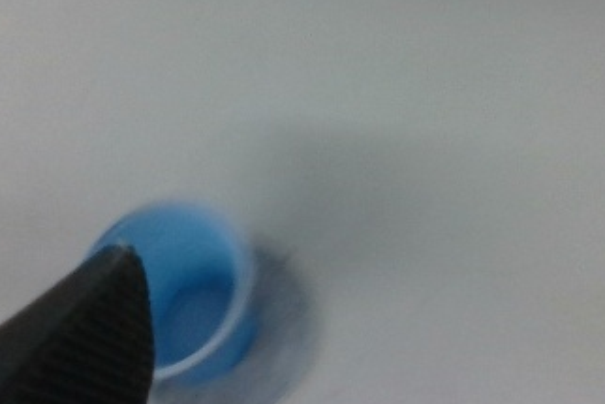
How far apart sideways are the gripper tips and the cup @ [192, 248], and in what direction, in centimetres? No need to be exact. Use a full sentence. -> Seen from the wrist camera, the cup @ [192, 248] is offset from the fingertips by 8 cm to the left.
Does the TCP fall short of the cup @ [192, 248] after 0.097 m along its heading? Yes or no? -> Yes.
